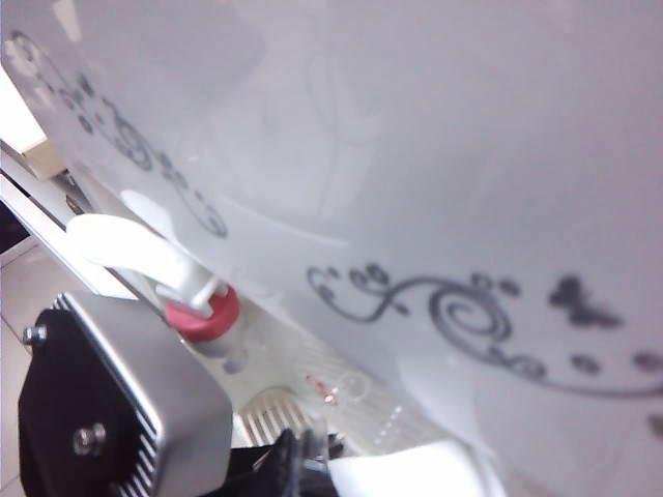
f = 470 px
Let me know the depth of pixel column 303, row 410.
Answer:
Looks like 34.9 cm.
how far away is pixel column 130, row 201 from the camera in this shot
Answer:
14.8 cm from the camera.
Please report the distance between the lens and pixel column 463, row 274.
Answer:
Somewhere near 6.1 cm.
